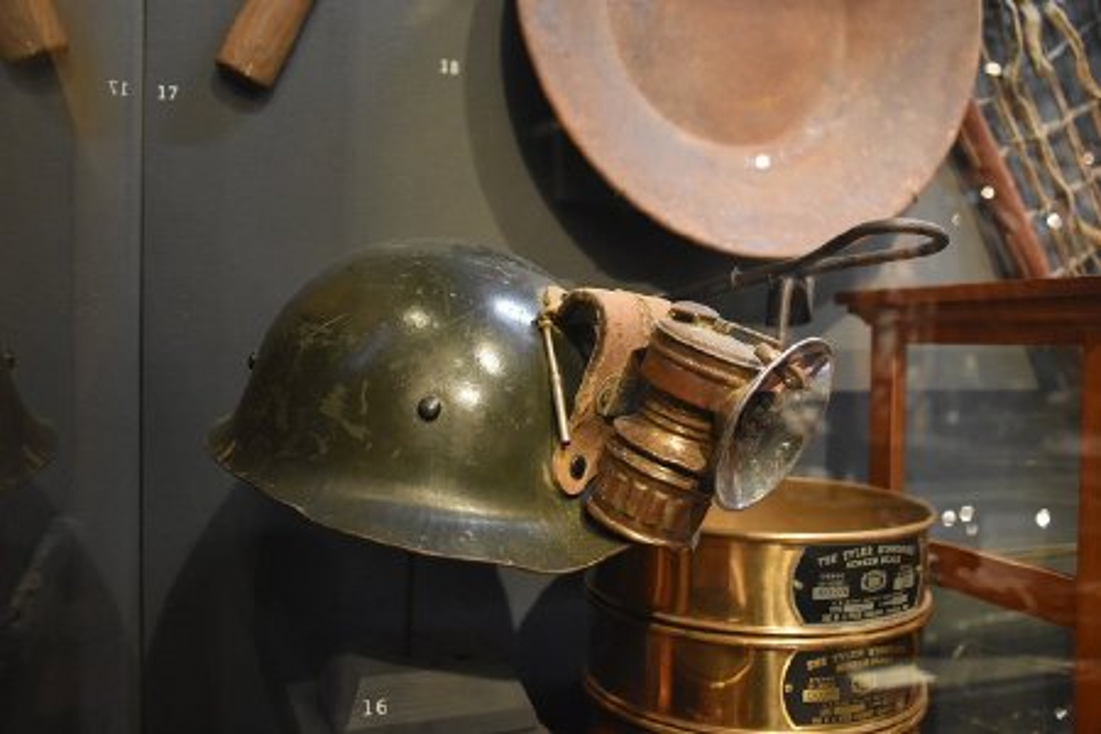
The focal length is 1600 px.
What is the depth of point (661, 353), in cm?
88.5
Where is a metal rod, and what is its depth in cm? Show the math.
Position in the image: (556, 380)
Edge pixels: (544, 316), (566, 444)
Size in the image = √((566 − 544)² + (444 − 316)²) = 130 px
Real size ≈ 7.4 cm
Depth = focal length × real size ÷ size in the image = 1600 × 7.4 ÷ 130 = 91.1 cm
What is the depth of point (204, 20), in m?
1.13
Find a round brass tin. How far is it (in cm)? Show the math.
Position in the image: (786, 566)
Edge pixels: (593, 590), (926, 544)
Size in the image = √((926 − 593)² + (590 − 544)²) = 336 px
Real size ≈ 20.4 cm
Depth = focal length × real size ÷ size in the image = 1600 × 20.4 ÷ 336 = 97.1 cm
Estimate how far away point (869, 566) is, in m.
0.97
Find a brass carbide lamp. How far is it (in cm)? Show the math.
Position in the image: (708, 426)
Edge pixels: (610, 527), (803, 341)
Size in the image = √((803 − 610)² + (527 − 341)²) = 268 px
Real size ≈ 14.9 cm
Depth = focal length × real size ÷ size in the image = 1600 × 14.9 ÷ 268 = 89.0 cm
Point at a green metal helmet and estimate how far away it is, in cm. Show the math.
Position in the image: (414, 407)
Edge pixels: (272, 324), (620, 544)
Size in the image = √((620 − 272)² + (544 − 324)²) = 412 px
Real size ≈ 23.4 cm
Depth = focal length × real size ÷ size in the image = 1600 × 23.4 ÷ 412 = 90.9 cm
